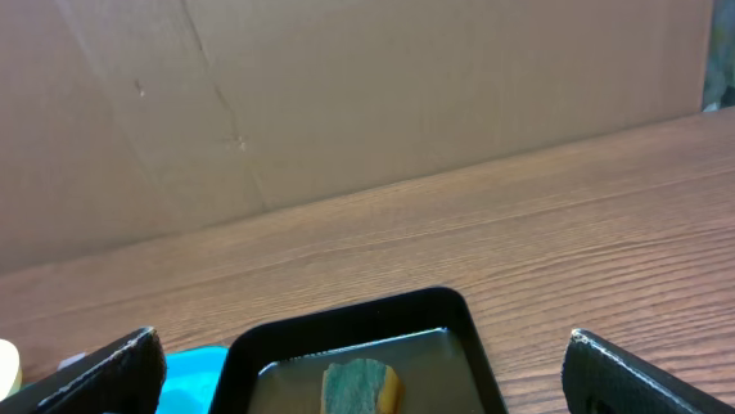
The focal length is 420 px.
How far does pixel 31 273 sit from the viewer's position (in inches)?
25.70

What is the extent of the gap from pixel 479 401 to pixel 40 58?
0.64 m

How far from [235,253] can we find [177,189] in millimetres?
159

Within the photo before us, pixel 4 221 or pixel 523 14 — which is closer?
pixel 523 14

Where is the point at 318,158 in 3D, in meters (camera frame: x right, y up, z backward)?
(-0.073, 0.071, -0.608)

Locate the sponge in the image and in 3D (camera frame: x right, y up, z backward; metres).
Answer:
(357,396), at (-0.006, -0.123, -0.273)

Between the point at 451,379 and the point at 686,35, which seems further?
the point at 686,35

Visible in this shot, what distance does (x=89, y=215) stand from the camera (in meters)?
0.64

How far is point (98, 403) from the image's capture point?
0.238ft

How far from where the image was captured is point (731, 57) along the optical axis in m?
0.59

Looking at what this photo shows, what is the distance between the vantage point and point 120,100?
0.56 m

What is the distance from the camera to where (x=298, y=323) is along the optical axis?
340 millimetres

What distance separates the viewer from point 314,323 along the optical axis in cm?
34.0

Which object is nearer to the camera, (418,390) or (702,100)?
(418,390)

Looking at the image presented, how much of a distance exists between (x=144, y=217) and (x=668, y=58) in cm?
79.0

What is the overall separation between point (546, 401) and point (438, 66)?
1.379 feet

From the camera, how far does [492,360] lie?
0.31 meters

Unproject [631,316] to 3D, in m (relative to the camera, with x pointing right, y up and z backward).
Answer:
(0.198, -0.082, -0.315)
